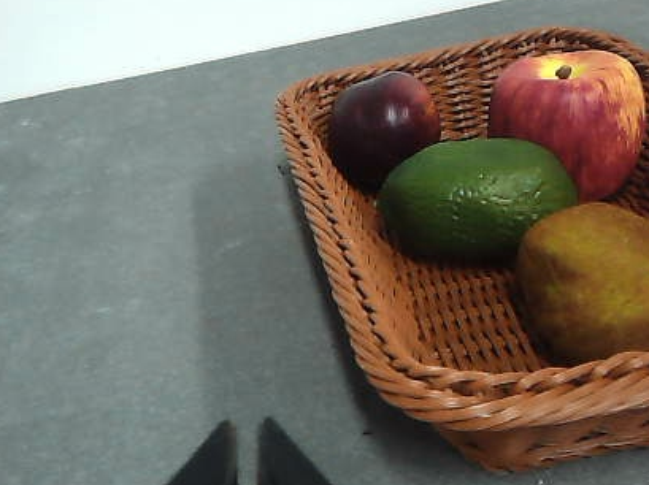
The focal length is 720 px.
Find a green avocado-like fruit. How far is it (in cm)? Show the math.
Pixel: (476, 195)
Endpoints: (378, 200), (578, 200)
Size in pixels = 578 - 378 = 200 px
True size ~ 8.6 cm
Distance from the camera = focal length * true size / size in pixels = 720 * 8.6 / 200 = 31.0 cm
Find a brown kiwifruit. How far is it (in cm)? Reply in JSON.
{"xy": [611, 282], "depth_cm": 24.6}
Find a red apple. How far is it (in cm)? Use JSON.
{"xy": [568, 110], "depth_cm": 32.7}
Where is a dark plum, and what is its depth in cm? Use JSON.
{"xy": [380, 122], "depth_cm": 38.0}
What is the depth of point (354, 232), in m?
0.303
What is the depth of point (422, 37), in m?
0.661
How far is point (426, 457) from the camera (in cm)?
26.3
